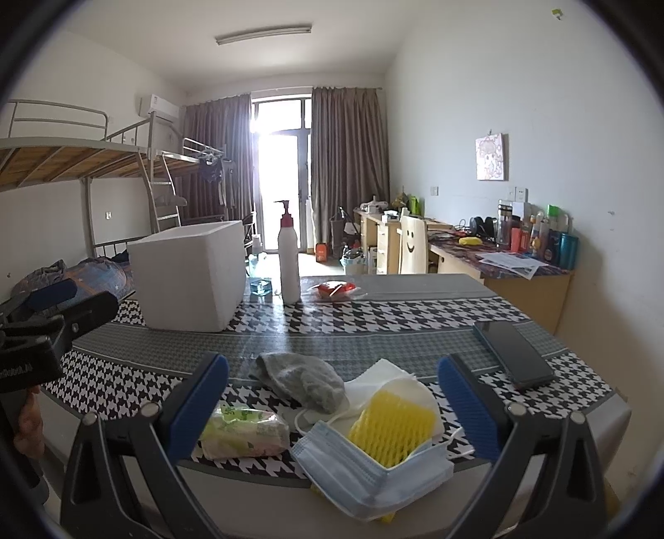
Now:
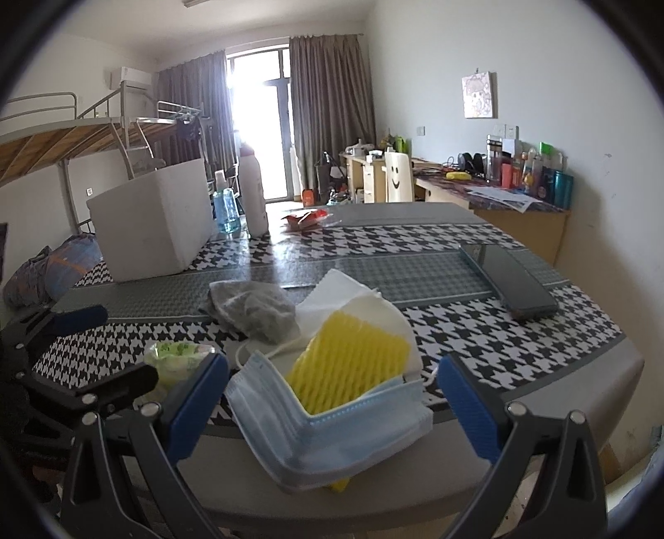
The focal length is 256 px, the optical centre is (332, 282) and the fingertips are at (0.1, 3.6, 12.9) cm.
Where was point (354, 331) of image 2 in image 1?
[395, 406]
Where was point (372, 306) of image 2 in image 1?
[408, 386]
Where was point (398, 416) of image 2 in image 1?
[431, 467]
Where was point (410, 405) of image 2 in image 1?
[439, 460]
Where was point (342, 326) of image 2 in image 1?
[386, 402]
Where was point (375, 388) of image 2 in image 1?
[417, 449]
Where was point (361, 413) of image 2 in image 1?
[411, 466]
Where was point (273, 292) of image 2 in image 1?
[322, 368]
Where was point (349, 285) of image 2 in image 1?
[393, 371]
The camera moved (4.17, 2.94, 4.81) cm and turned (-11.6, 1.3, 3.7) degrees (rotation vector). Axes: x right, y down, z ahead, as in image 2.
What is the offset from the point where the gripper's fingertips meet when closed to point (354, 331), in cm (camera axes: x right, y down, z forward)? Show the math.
Same point in image 1: (395, 406)
Lens distortion: too large to triangulate
Depth by eye ≈ 17.3 cm
Right of the camera = (x − centre x) × depth / focal length = (354 − 332) × 17.3 / 256 = 1.5 cm
Down from the camera = (y − centre y) × depth / focal length = (331 − 282) × 17.3 / 256 = 3.3 cm
From the fingertips = (right, down, depth) − fingertips = (1.5, 3.3, 17.3) − (0.1, 3.6, 12.9) = (1.4, -0.3, 4.4) cm
Between the fingers? no
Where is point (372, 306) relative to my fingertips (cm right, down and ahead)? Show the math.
Same point in image 1: (408, 386)
Lens distortion: too large to triangulate
Depth by eye ≈ 18.4 cm
Right of the camera = (x − centre x) × depth / focal length = (372 − 332) × 18.4 / 256 = 2.9 cm
Down from the camera = (y − centre y) × depth / focal length = (306 − 282) × 18.4 / 256 = 1.7 cm
From the fingertips = (right, down, depth) − fingertips = (2.9, 1.7, 18.4) − (0.1, 3.6, 12.9) = (2.8, -1.9, 5.5) cm
Between the fingers? no
